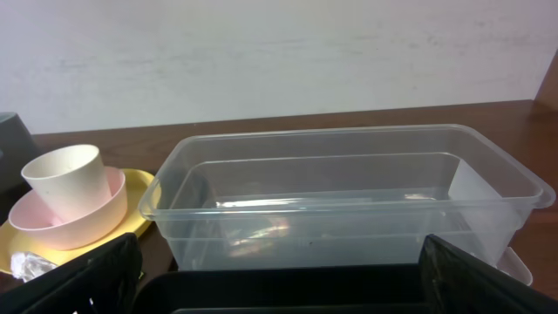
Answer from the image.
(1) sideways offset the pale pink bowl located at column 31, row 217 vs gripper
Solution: Left by 277 mm.
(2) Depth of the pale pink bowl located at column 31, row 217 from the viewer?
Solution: 316 mm.
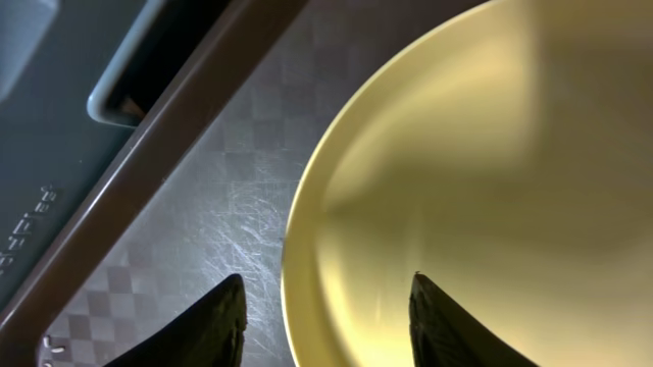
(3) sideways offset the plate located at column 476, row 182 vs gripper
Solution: Right by 53 mm.
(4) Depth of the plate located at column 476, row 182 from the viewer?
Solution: 115 mm.
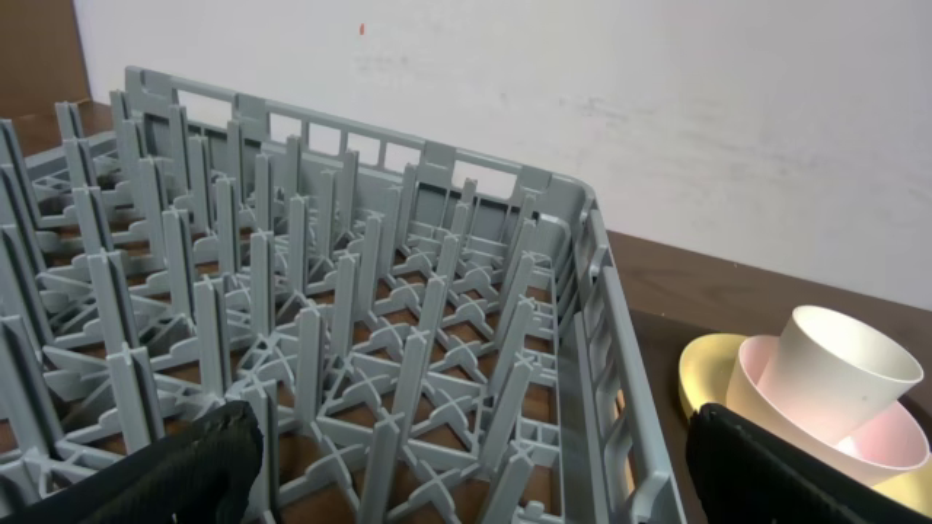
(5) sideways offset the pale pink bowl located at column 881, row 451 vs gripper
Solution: Right by 272 mm.
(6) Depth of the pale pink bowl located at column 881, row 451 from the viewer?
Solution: 309 mm.
